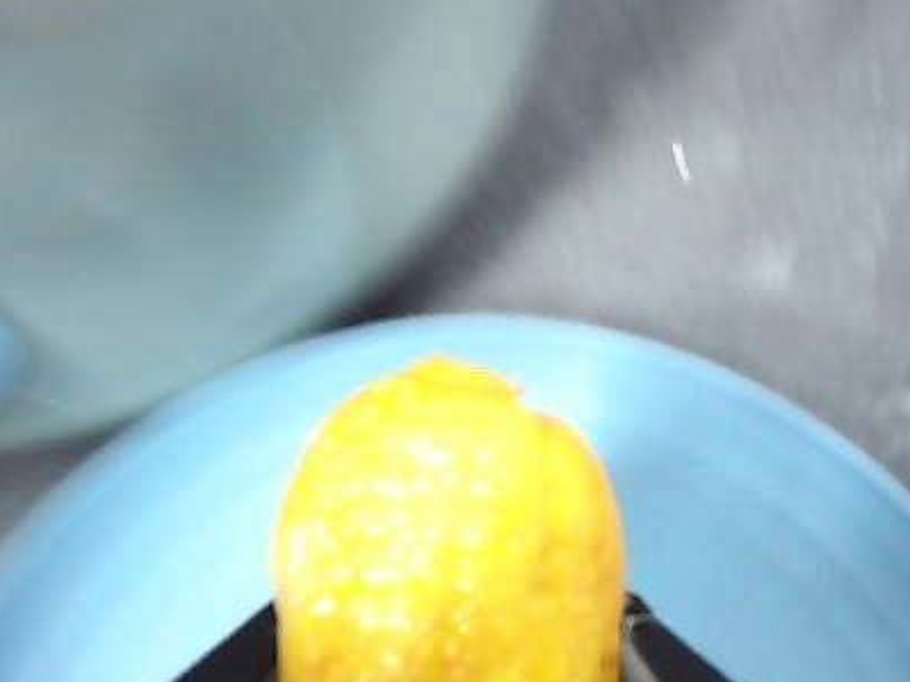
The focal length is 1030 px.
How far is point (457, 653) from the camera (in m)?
0.09
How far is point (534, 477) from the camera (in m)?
0.10
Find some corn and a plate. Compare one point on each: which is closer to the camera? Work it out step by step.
Corn: pixel (450, 559), depth ≈ 9.4 cm
Plate: pixel (785, 555), depth ≈ 19.6 cm
Depths: 9.4 < 19.6
Closer to the camera: corn
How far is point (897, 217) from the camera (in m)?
0.24
